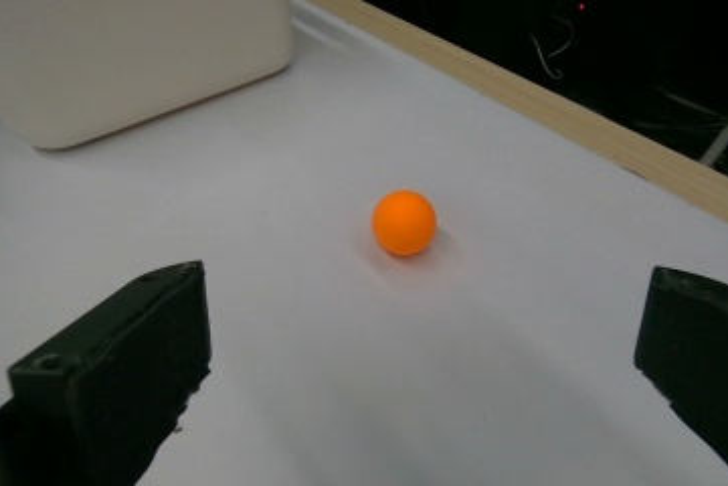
Let me know whether the orange ball exceeds 0.02 metres in width. (yes/no)
=> Yes.
